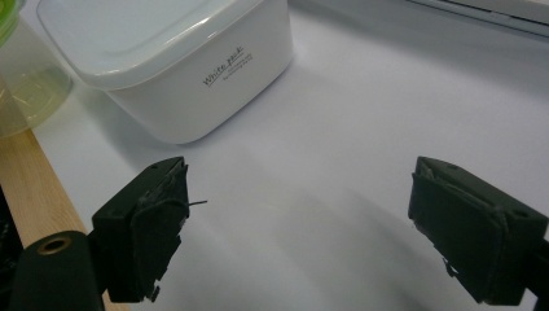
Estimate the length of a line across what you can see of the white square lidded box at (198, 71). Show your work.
Physical size ≈ 10.5 cm
Edge pixels: (74, 71), (282, 71)
Apparent size = 282 − 74 = 208 px
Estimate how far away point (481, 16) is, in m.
0.16
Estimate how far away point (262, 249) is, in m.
0.13
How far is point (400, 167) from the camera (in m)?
0.14
